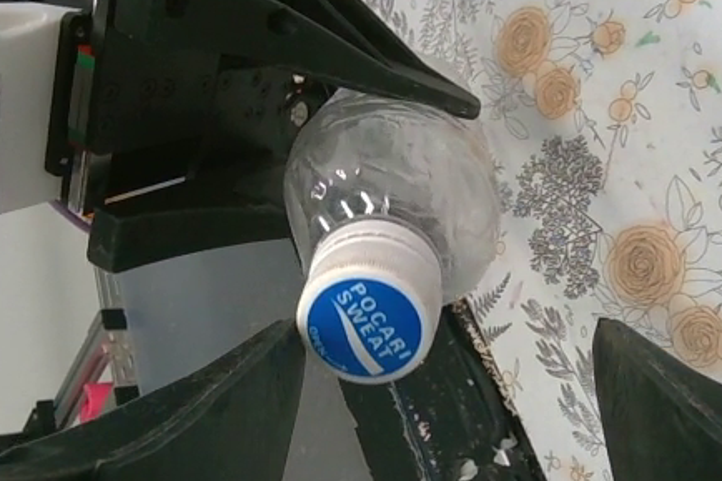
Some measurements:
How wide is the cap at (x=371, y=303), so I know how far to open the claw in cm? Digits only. 2.8
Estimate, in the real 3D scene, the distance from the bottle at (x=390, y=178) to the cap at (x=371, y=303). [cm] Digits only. 4.6
